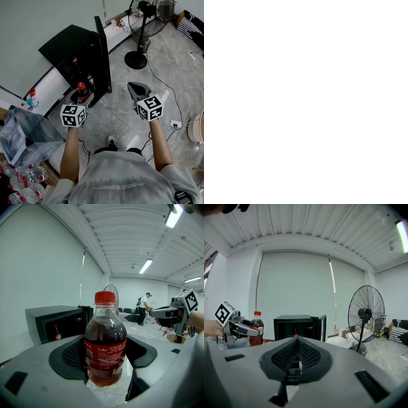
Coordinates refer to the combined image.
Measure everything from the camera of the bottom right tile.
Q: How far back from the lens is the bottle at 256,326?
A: 6.8 inches
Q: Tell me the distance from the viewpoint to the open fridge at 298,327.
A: 29.2 inches
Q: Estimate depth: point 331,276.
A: 53.2 inches
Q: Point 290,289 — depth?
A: 44.0 inches
